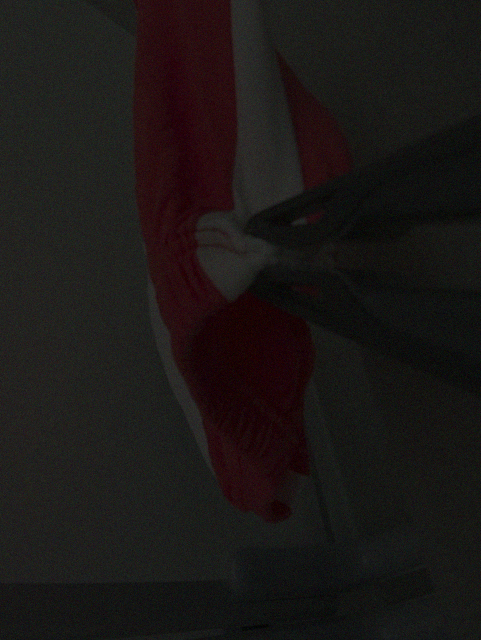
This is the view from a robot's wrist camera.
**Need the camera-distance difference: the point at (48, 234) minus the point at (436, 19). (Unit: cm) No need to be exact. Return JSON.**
{"result_cm": 22}

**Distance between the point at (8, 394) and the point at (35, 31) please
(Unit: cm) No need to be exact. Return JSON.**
{"result_cm": 59}

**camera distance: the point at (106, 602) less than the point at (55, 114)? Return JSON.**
{"result": true}

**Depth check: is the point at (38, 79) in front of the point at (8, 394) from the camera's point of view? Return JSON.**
{"result": false}

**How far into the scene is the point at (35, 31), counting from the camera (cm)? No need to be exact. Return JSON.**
{"result_cm": 70}

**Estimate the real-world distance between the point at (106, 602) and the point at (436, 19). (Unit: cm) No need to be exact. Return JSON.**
{"result_cm": 48}

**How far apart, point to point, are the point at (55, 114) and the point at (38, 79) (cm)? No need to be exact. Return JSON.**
{"result_cm": 7}

